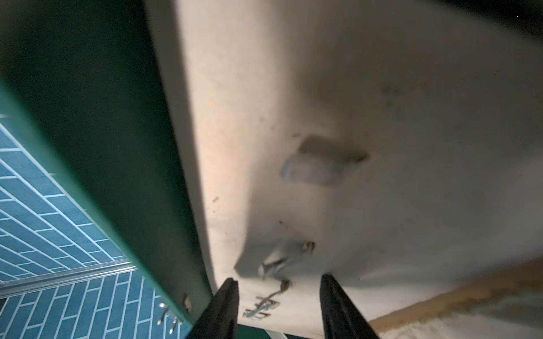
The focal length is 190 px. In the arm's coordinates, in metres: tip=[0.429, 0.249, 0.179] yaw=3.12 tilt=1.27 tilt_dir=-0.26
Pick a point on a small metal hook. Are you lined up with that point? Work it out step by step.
Small metal hook: at (278, 260)
Going straight down, the gripper lands at: (275, 284)
Gap right in the image: about 0.005 m
Gap up in the image: about 0.016 m
Image right, in the arm's axes = (cos(yaw), sin(yaw)) = (cos(3.12), sin(3.12)) = (-1.000, 0.022)
Image up, in the arm's axes = (-sin(yaw), cos(yaw)) = (-0.022, -1.000)
Move = gap right * image right + gap up * image up = 0.005 * (-1.000, 0.022) + 0.016 * (-0.022, -1.000) = (-0.005, -0.016) m
New position = tip + move = (0.429, 0.249) + (-0.005, -0.016) = (0.424, 0.233) m
Distance to move = sqrt((-0.005)^2 + (-0.016)^2) = 0.017 m
Lined up (within 0.02 m)? 0.017 < 0.02, so yes
